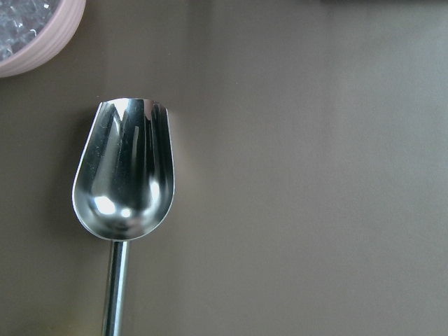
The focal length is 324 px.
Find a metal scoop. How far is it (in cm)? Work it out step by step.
Pixel: (122, 176)
Edge pixels: (72, 201), (157, 227)
Apparent size = √((157 − 72)² + (227 − 201)²) = 89 px
True size ≈ 8.6 cm
Depth = focal length × true size ÷ apparent size = 324 × 8.6 ÷ 89 = 31.3 cm
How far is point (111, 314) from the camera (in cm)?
32.6
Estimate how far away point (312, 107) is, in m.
0.35
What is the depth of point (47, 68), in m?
0.35
